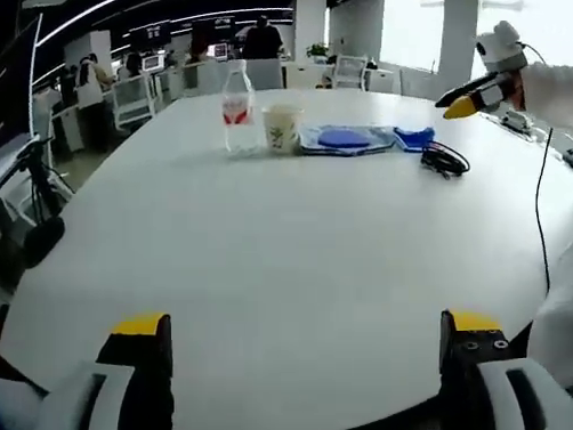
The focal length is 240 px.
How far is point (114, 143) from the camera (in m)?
2.330
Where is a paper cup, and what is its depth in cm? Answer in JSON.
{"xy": [280, 118], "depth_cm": 39.7}
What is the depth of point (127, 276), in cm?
19.9
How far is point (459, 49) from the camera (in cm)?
202.7
